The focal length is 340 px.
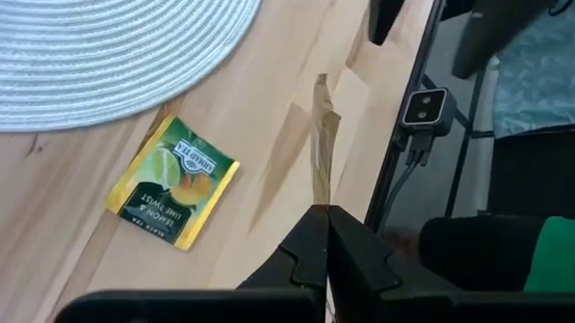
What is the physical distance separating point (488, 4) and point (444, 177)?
197.2 centimetres

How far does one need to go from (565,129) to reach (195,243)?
2273 millimetres

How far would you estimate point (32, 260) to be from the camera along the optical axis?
0.196m

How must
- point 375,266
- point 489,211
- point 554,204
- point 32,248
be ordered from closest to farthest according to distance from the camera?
point 375,266 < point 32,248 < point 554,204 < point 489,211

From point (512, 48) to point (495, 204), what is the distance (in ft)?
3.403

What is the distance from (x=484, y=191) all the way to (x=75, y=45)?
2375 mm

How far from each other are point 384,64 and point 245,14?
16.9cm

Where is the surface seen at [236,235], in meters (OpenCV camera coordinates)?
(-0.040, 0.058, 0.266)

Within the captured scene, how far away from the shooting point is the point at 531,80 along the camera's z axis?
6.596ft

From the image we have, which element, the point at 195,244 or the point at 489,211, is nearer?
the point at 195,244

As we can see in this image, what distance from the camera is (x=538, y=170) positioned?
1876 millimetres

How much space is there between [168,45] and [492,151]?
237.6cm

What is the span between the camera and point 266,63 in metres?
0.284

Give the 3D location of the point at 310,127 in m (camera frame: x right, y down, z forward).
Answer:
(0.021, -0.031, 0.309)

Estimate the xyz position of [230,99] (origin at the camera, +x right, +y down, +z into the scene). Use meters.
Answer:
(-0.044, -0.049, 0.265)

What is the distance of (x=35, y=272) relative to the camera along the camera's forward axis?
0.196 m

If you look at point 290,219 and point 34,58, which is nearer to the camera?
point 34,58

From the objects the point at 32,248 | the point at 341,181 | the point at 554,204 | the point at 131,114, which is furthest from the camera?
the point at 554,204

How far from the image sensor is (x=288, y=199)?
11.58 inches

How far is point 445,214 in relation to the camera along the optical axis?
6.189 ft

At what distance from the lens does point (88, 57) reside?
0.212 meters

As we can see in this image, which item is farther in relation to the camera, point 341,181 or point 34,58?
point 341,181

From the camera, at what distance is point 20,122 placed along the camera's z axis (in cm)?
19.3
